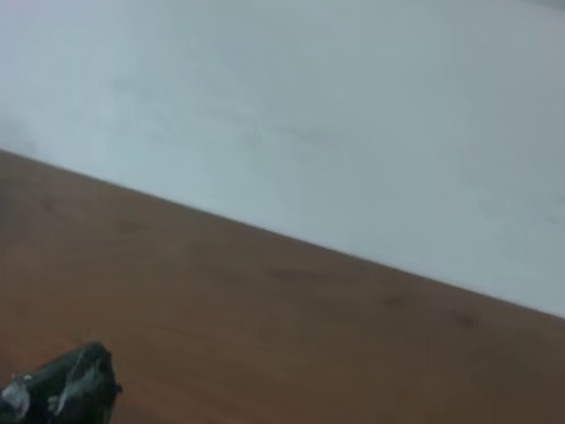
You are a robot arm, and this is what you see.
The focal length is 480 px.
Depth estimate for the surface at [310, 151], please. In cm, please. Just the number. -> 62.9
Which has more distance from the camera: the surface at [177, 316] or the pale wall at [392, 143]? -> pale wall at [392, 143]
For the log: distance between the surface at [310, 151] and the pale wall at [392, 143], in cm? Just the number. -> 10.7
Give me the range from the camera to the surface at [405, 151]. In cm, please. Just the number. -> 59.1
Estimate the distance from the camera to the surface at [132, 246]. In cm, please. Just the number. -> 56.3
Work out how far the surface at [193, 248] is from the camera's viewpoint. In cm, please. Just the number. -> 58.6
